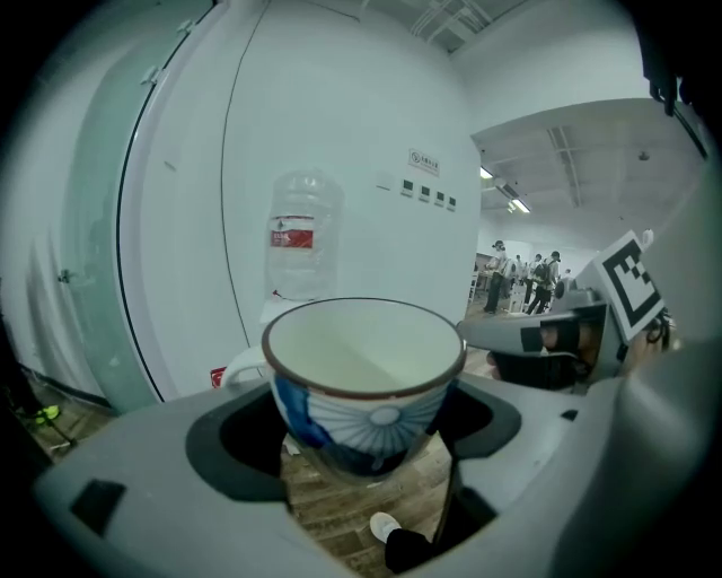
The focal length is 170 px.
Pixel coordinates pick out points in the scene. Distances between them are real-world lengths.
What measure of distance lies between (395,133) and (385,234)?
23.91 inches

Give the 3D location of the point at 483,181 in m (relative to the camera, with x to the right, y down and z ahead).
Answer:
(3.078, -2.750, 3.348)

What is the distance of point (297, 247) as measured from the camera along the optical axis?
19.71 inches

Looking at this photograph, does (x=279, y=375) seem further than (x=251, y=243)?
No

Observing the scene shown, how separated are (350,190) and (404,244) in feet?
1.386

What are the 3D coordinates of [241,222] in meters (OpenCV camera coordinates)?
(-0.489, -0.271, 0.584)

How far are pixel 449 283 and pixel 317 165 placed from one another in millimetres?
1150

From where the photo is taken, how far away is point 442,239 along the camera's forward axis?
1.080 m

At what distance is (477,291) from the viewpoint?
4.255m

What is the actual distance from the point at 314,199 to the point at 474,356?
226.4 centimetres

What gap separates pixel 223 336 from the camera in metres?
0.640

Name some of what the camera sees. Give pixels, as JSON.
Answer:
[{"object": "cup", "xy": [367, 379]}]

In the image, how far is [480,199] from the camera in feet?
3.910

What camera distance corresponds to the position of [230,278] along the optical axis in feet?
2.010

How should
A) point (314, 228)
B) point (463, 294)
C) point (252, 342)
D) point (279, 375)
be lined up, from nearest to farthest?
point (279, 375), point (314, 228), point (252, 342), point (463, 294)

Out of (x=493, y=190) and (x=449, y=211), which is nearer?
(x=449, y=211)

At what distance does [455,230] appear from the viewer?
3.668 ft

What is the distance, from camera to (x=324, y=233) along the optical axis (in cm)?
52.9
